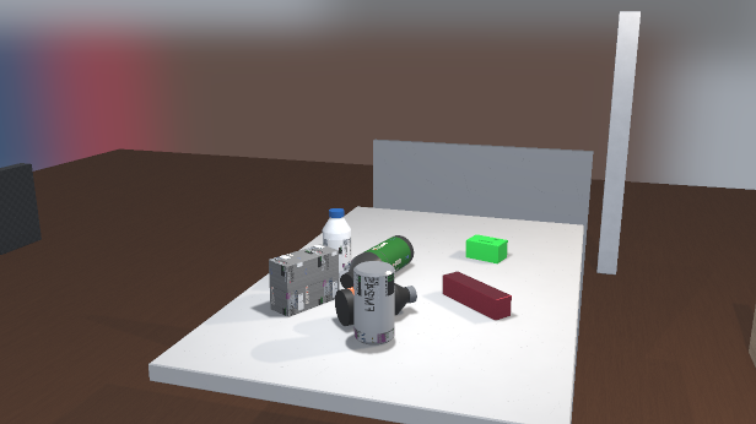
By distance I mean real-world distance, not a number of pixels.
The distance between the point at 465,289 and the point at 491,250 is 24.7 centimeters.
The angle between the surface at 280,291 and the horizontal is 90 deg.
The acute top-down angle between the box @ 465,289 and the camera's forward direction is 34 deg.
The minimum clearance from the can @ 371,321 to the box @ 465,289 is 17.4 centimeters.
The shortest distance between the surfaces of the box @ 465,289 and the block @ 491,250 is 18.1 centimeters.
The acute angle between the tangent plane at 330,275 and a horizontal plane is 90 deg.
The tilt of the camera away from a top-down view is 74 deg.
